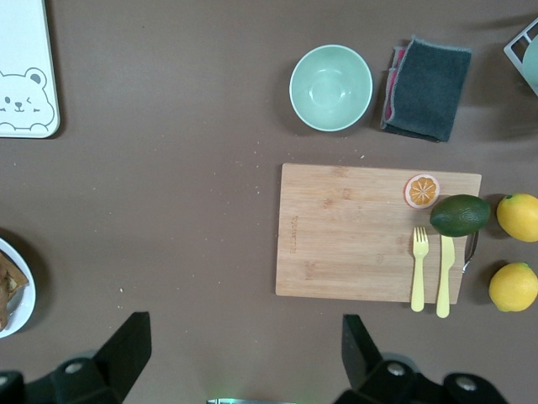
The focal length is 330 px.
Prompt: 3.6 inches of clearance, enough for the pale green bowl at x=331, y=86?
1) Yes
2) No
Response: 2)

Prompt: The white plate at x=21, y=305 is how far from the camera?
1) 12.2 inches
2) 45.5 inches
3) 88.0 inches
4) 23.5 inches
Response: 4)

Prompt: Please tell me the depth of the pale green bowl at x=331, y=86 as seen from the camera.
1) 19.8 inches
2) 82.2 inches
3) 9.7 inches
4) 40.4 inches
Response: 1)

